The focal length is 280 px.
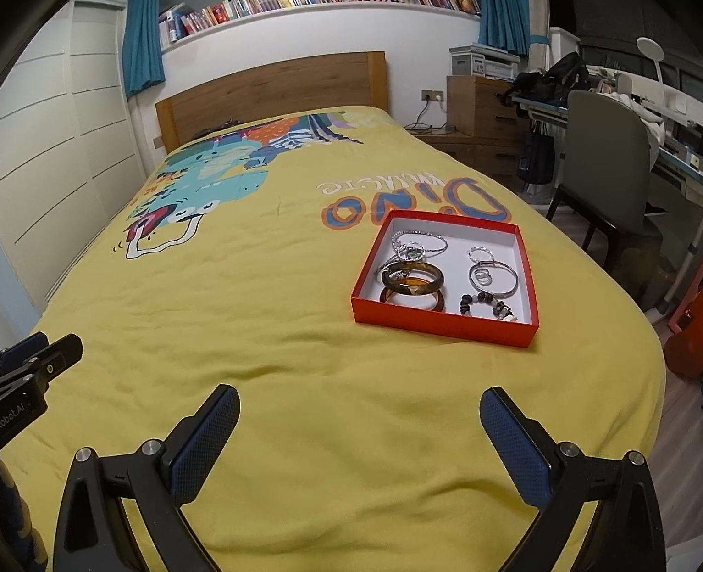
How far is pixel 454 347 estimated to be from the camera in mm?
266

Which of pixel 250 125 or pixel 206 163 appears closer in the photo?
pixel 206 163

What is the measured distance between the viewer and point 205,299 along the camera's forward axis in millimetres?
367

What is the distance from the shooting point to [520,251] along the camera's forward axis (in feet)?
1.120

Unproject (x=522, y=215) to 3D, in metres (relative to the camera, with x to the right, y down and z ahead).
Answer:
(0.331, -0.143, 0.471)

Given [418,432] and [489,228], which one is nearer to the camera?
[418,432]

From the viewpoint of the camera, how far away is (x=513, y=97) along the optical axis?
1.118 m

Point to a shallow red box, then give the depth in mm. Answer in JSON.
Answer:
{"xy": [445, 321], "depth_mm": 270}

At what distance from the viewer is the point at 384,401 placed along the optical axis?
227 millimetres

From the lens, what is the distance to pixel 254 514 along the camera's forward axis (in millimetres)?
158

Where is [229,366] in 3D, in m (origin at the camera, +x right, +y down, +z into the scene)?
(-0.132, 0.084, 0.277)

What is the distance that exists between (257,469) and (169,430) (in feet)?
0.380

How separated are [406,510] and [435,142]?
1.773 m

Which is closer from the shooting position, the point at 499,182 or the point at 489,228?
the point at 489,228

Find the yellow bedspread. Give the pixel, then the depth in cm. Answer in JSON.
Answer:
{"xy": [271, 340], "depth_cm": 30.0}

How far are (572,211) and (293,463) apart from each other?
2246mm

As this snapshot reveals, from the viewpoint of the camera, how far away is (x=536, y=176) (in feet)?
4.538

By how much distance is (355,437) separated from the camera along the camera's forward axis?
20.2 centimetres

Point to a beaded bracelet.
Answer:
(485, 305)

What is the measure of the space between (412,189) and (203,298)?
17.47 inches
